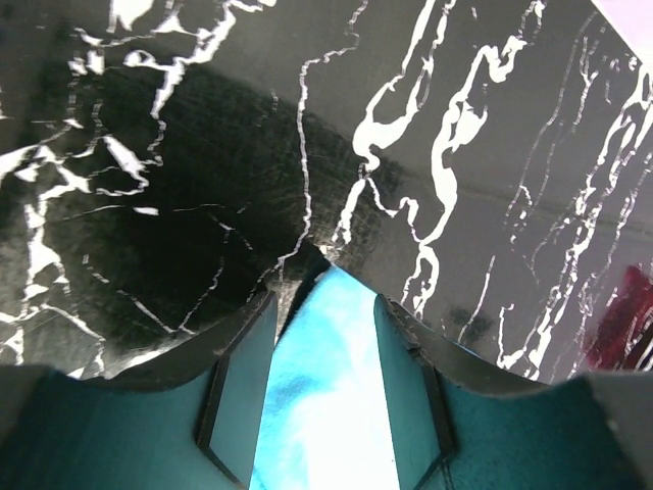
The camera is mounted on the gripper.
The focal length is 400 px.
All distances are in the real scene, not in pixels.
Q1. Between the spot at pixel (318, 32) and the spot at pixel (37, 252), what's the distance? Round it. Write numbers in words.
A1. Four inches

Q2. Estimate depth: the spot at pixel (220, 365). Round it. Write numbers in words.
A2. Three inches

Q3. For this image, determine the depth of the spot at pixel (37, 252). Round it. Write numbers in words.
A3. Four inches

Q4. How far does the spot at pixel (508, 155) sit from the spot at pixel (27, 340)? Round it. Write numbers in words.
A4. Eight inches

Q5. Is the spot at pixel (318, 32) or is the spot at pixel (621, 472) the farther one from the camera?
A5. The spot at pixel (318, 32)

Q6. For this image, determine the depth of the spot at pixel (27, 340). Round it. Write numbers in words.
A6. Five inches

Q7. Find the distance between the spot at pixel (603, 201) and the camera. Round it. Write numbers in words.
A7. Ten inches

